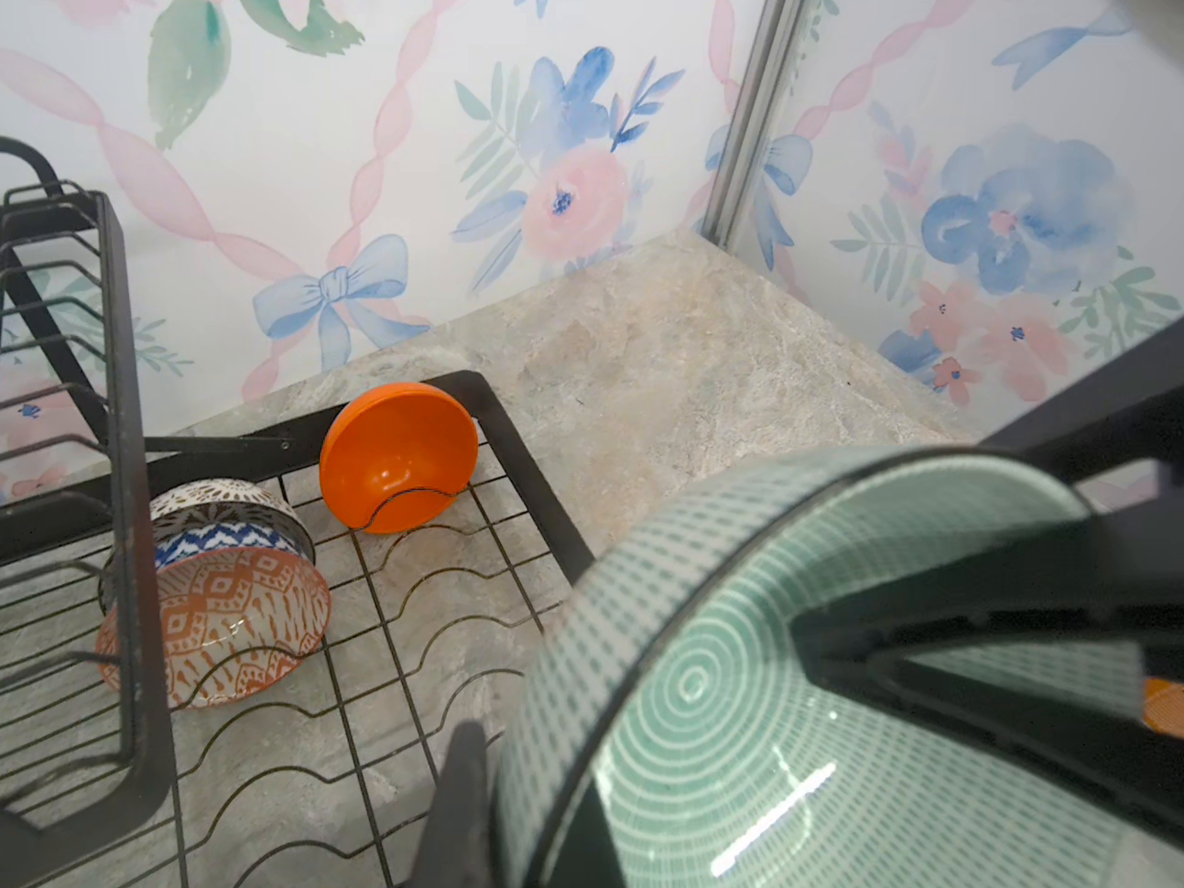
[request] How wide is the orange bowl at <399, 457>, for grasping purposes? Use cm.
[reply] Something like 11.3 cm.
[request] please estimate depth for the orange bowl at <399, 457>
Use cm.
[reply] Roughly 44.3 cm from the viewpoint.
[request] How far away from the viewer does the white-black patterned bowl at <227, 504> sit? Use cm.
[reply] 33.6 cm, roughly.
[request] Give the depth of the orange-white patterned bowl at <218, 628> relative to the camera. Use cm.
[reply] 38.4 cm, roughly.
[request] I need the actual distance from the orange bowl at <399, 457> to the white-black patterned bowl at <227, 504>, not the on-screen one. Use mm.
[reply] The distance is about 131 mm.
